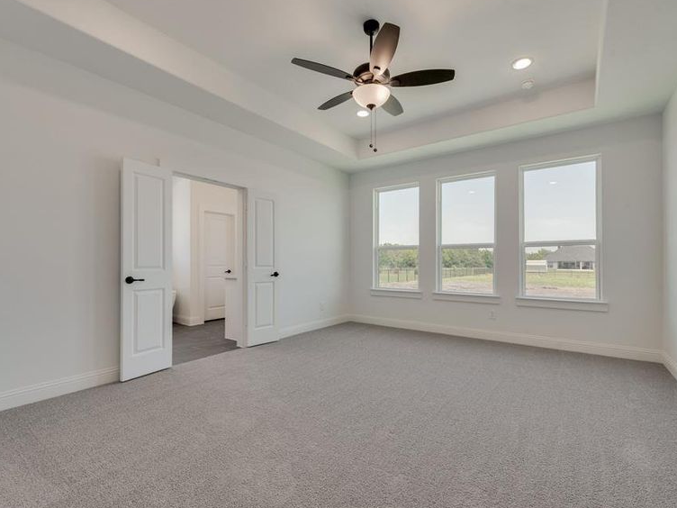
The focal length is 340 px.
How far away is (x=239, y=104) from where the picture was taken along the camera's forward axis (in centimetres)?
366

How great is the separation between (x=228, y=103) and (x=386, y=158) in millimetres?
2508

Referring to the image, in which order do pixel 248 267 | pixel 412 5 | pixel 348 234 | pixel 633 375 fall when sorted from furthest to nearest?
pixel 348 234 → pixel 248 267 → pixel 633 375 → pixel 412 5

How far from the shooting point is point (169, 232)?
360 centimetres

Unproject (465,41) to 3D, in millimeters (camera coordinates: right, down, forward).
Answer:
(1133, -1875, 2938)

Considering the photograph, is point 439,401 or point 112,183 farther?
point 112,183

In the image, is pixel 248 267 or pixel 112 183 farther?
pixel 248 267

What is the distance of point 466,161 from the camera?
4863 mm

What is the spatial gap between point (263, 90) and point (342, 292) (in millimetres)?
3440

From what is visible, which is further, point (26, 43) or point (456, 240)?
point (456, 240)

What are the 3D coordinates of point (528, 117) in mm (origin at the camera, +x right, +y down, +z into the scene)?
(2228, -1590, 3822)

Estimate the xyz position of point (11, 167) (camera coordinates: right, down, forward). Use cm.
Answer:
(-249, -66, 273)

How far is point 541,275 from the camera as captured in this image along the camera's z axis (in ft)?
14.0

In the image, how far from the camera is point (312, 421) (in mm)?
2344

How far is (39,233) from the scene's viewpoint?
9.36 ft

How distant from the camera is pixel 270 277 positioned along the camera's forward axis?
15.3 ft

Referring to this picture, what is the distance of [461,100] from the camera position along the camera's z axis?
3999 mm

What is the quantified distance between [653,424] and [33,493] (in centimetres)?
362

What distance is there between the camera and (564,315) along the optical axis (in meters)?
4.04

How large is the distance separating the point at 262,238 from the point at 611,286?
14.2 ft

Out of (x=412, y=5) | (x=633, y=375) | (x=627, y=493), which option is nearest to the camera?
(x=627, y=493)

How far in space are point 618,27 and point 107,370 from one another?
4.92 m

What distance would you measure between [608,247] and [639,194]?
2.15ft
